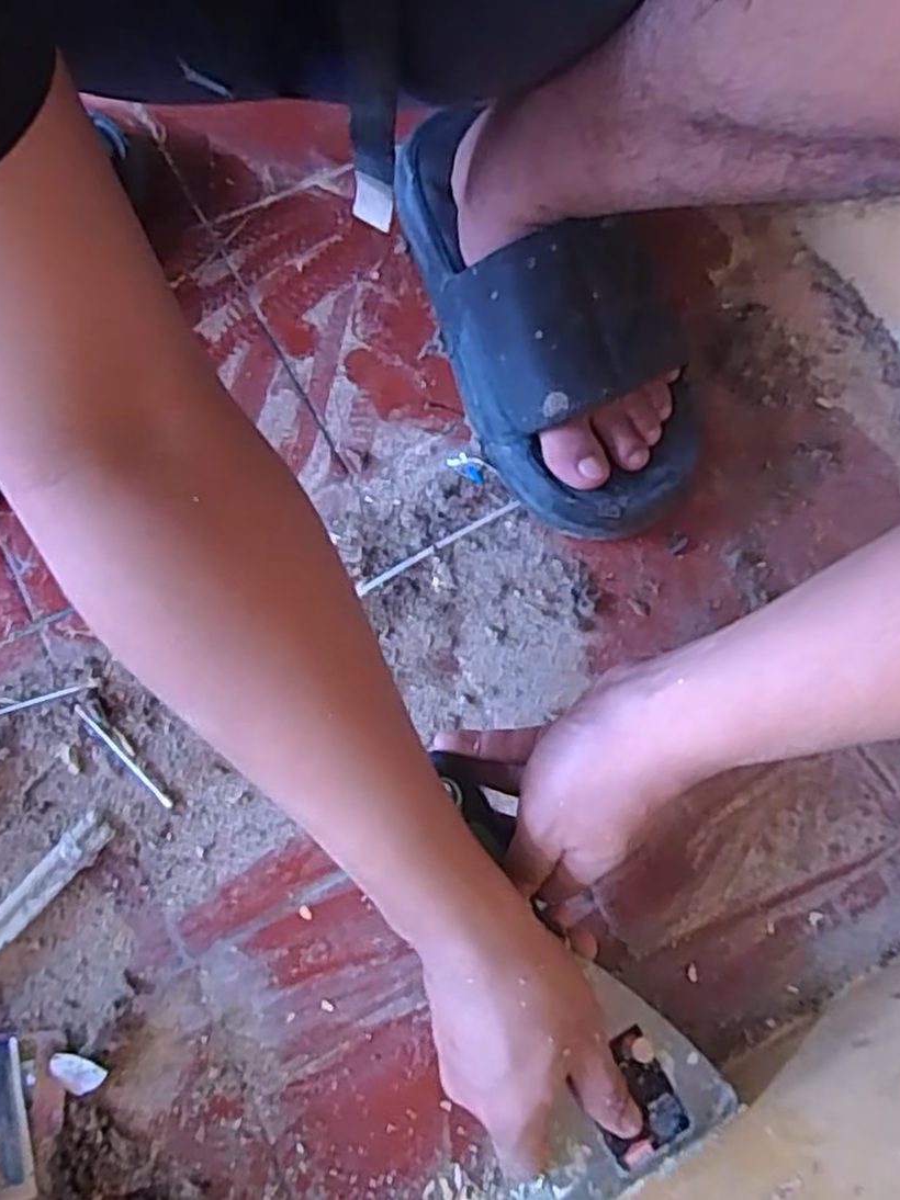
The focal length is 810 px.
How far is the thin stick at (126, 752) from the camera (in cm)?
43.5
